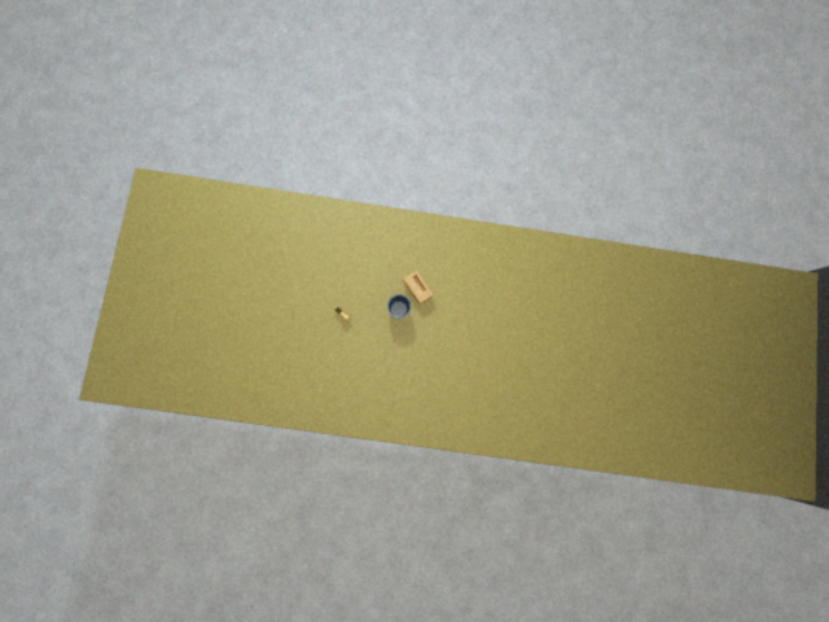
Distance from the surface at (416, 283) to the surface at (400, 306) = 0.062 metres
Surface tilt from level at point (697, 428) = 0°
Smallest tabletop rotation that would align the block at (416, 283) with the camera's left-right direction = 56°
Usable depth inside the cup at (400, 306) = 0.041 metres
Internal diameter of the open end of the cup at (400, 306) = 0.046 metres
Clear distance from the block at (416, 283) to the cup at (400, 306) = 0.019 metres
